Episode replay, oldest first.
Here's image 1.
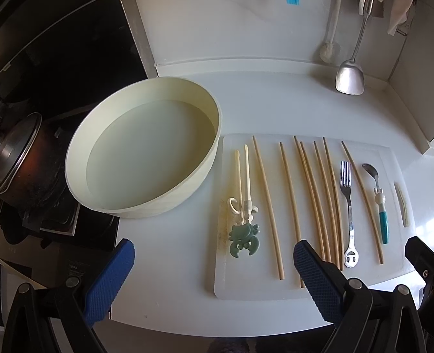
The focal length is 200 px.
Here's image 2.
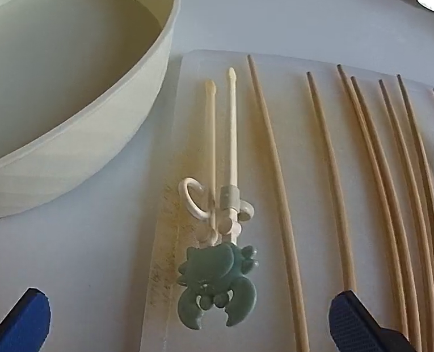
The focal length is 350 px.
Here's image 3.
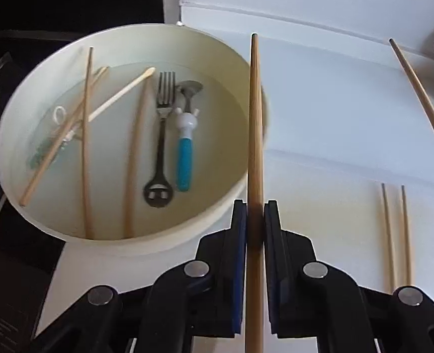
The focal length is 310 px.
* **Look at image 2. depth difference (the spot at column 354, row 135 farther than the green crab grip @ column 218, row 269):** 7.2 cm
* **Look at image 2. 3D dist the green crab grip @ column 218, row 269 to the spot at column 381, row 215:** 11.8 cm
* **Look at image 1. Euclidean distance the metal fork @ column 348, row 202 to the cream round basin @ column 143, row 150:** 36.7 cm
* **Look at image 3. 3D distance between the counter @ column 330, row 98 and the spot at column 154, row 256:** 31.3 cm
